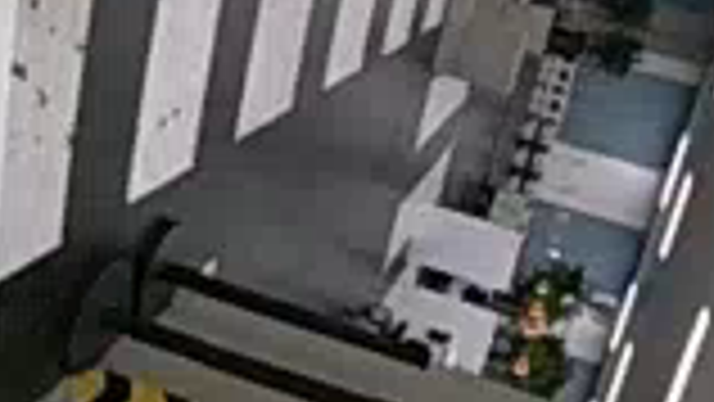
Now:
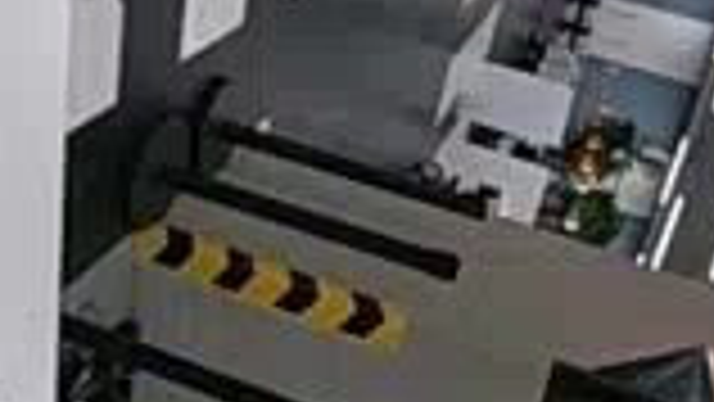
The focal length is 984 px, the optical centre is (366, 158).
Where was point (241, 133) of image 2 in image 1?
[187, 276]
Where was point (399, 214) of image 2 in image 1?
[341, 361]
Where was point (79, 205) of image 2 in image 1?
[10, 350]
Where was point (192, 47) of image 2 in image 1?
[140, 189]
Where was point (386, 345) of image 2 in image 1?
out of view
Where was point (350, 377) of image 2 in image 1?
out of view
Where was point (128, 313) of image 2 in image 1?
out of view
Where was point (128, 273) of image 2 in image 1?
out of view
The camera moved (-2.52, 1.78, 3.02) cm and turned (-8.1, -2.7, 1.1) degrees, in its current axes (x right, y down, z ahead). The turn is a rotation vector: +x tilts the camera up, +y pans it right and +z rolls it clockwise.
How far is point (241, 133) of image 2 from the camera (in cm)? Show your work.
Match in image 1: (187, 276)
Lens distortion: small
Corrected for the turn = (187, 276) rotated by (8.1, 2.7, -1.1) degrees = (237, 139)
Parallax in y = 139 - 133 = 6 px, too small to triangulate
Depth by eye ≈ 303.3 cm
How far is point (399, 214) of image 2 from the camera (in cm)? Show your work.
Match in image 1: (341, 361)
Lens distortion: small
Corrected for the turn = (341, 361) rotated by (8.1, 2.7, -1.1) degrees = (390, 219)
Parallax in x = 390 - 399 = -9 px, too small to triangulate
Depth by eye ≈ 327.2 cm
